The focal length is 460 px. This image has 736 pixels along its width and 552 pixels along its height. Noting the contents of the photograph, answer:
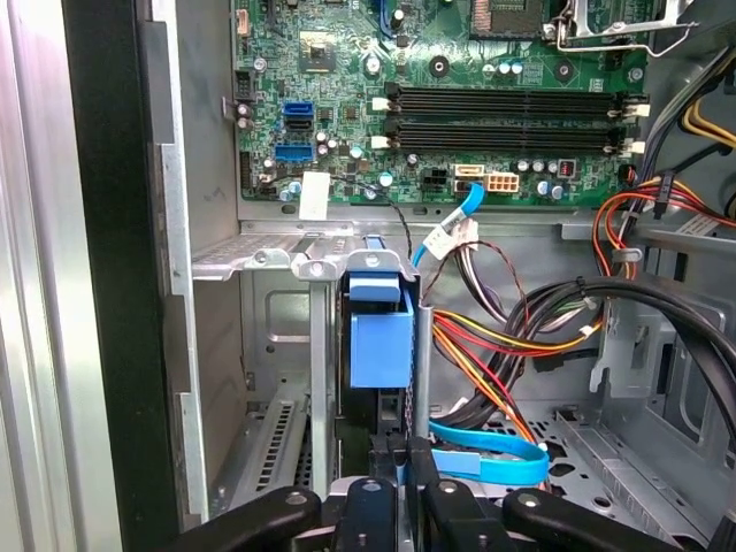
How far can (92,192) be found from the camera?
12.4cm

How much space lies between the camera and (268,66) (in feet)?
0.861

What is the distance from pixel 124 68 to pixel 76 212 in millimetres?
220

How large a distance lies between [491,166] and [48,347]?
0.321 metres

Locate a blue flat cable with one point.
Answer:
[520,472]

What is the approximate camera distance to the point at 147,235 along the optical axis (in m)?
0.127

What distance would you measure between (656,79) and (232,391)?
0.321 m

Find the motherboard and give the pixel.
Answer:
(460,104)

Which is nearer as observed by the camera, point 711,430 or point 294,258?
point 294,258

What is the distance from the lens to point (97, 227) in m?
0.126

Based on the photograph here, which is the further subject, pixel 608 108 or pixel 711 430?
pixel 608 108

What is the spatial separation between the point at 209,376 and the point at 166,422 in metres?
0.087

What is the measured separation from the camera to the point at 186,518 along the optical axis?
15.1 centimetres

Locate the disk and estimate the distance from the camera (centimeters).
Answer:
[381,340], 15.2 centimeters

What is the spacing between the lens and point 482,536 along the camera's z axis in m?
0.086

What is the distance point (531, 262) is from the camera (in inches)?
11.95

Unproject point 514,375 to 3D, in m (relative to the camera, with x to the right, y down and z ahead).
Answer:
(0.082, 0.052, 0.254)

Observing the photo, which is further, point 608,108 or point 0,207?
point 0,207

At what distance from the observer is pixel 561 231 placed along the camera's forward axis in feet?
0.962

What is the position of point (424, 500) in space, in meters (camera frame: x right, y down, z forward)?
(0.014, 0.054, 0.111)
